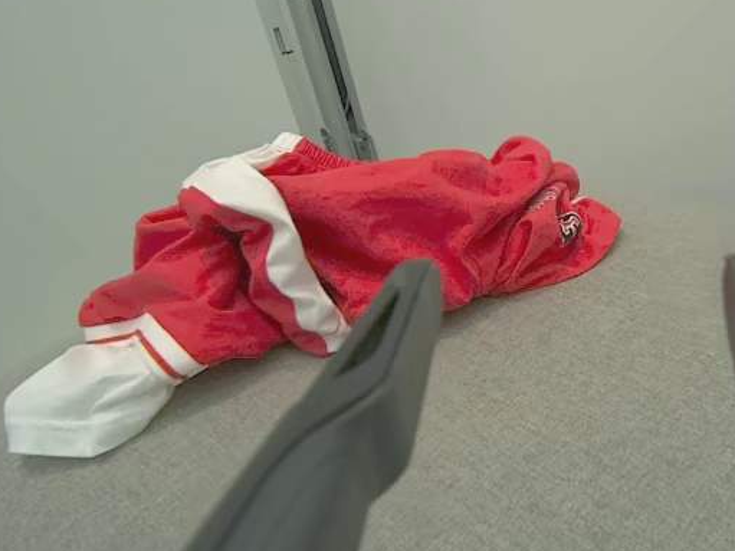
The distance between the lens and the garment at (324, 261) is 15.9 inches.
Of the spot at (402, 32) and the spot at (681, 425), the one farther from the camera is the spot at (402, 32).
Measured from the camera, the spot at (5, 232) sits behind the spot at (176, 285) by 19.0 inches.
